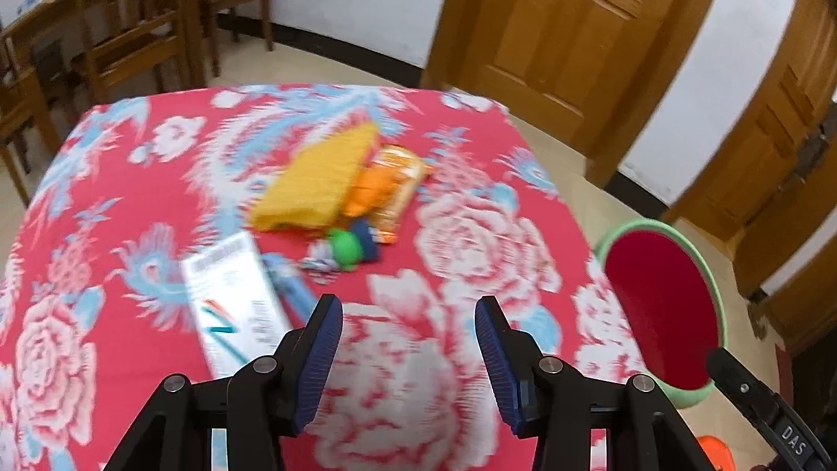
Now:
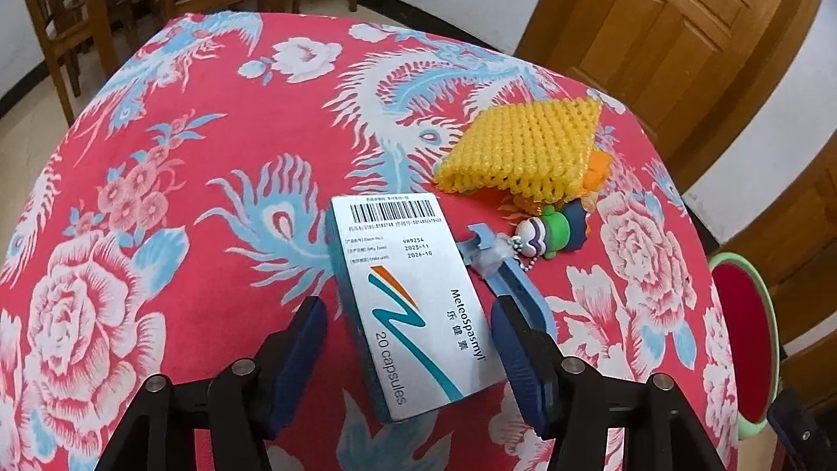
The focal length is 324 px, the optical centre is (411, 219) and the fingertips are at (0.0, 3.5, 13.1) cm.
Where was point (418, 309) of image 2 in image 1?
[233, 321]
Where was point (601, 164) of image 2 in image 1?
[373, 180]
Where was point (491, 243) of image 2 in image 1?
[276, 268]
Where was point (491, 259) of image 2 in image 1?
[279, 279]
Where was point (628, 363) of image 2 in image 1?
[444, 356]
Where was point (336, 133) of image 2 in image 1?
[188, 199]
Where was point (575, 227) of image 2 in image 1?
[365, 241]
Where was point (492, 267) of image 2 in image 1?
[282, 285]
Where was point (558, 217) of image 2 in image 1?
[343, 235]
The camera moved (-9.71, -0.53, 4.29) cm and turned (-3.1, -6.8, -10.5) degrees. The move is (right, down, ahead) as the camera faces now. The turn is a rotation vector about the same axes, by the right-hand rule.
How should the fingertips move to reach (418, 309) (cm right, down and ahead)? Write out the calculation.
In image 1: (233, 321)
Lens distortion: too large to triangulate
Depth: about 11.7 cm
Right of the camera = (x - centre x) * depth / focal length = (418 - 411) * 11.7 / 324 = 0.3 cm
Down from the camera = (y - centre y) * depth / focal length = (309 - 219) * 11.7 / 324 = 3.2 cm
Offset = (right, down, depth) - fingertips = (0.3, 3.2, 11.7) - (0.0, 3.5, 13.1) = (0.3, -0.3, -1.4) cm
Between the fingers? yes
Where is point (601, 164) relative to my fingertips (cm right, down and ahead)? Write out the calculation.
In image 1: (373, 180)
Lens distortion: too large to triangulate
Depth: about 15.8 cm
Right of the camera: about 10.6 cm
Down from the camera: about -3.1 cm
Offset = (right, down, depth) - fingertips = (10.6, -3.1, 15.8) - (0.0, 3.5, 13.1) = (10.6, -6.6, 2.7) cm
Between the fingers? no
